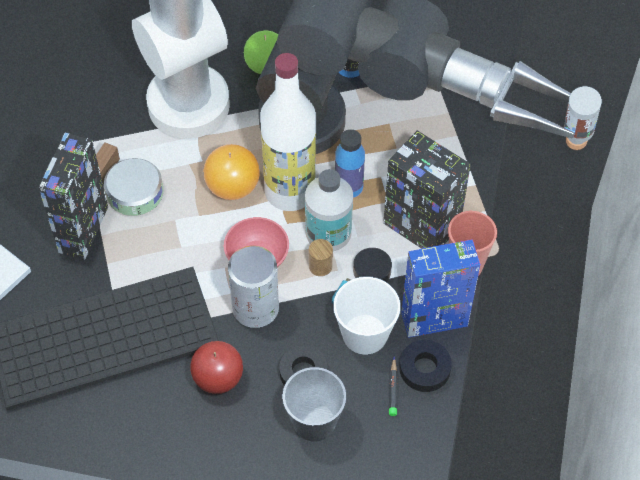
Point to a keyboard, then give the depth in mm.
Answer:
(102, 337), 1891 mm

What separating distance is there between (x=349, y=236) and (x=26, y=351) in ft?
1.591

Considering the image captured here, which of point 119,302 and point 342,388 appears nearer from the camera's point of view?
point 342,388

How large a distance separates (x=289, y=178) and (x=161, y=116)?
25.0 cm

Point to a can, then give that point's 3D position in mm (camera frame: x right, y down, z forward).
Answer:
(133,186), at (-273, -78, 2001)

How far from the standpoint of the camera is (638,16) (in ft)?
10.621

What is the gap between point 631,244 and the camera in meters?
2.161

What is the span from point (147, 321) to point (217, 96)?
389 millimetres

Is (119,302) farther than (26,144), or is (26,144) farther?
(26,144)

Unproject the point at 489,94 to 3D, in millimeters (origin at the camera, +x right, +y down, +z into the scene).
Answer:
(234, -201, 1886)

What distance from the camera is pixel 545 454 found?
8.718 ft

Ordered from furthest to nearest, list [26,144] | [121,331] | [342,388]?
[26,144]
[121,331]
[342,388]

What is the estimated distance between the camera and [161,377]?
1879mm

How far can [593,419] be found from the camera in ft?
7.407

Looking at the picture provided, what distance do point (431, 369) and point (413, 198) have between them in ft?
0.780

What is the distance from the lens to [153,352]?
1880mm

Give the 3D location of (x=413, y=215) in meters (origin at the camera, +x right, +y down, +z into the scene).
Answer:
(0.132, -0.035, 1.933)

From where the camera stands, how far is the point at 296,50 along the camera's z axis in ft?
6.139

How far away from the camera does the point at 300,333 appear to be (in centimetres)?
191.6
